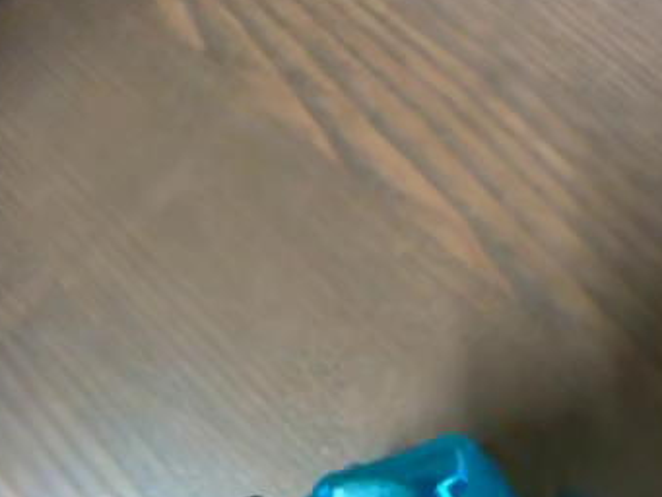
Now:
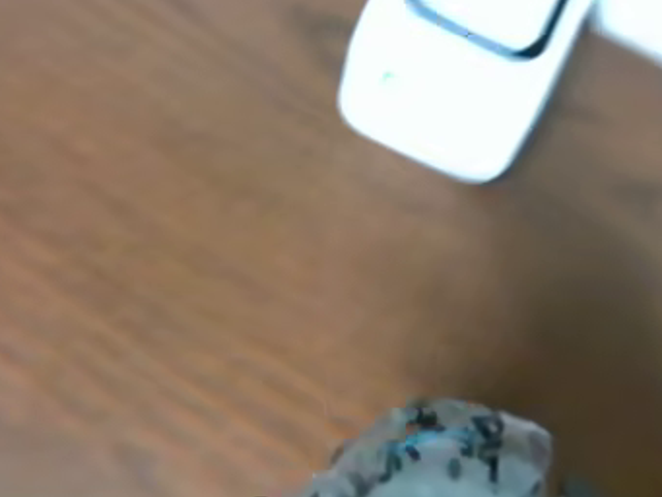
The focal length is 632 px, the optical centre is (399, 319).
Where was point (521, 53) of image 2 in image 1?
out of view
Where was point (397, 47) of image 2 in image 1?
out of view
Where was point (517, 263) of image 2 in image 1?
out of view
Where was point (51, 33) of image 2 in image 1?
out of view
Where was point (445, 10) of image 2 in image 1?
out of view
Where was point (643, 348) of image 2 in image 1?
out of view
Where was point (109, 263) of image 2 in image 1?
out of view
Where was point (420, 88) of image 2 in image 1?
out of view
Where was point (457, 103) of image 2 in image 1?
out of view
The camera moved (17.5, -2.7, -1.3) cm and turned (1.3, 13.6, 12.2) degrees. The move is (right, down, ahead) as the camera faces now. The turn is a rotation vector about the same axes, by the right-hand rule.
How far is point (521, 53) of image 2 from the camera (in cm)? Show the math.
In image 1: out of view, so can't triangulate
Depth by eye ≈ 25.5 cm
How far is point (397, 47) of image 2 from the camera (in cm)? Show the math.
In image 1: out of view, so can't triangulate
Depth by eye ≈ 25.8 cm
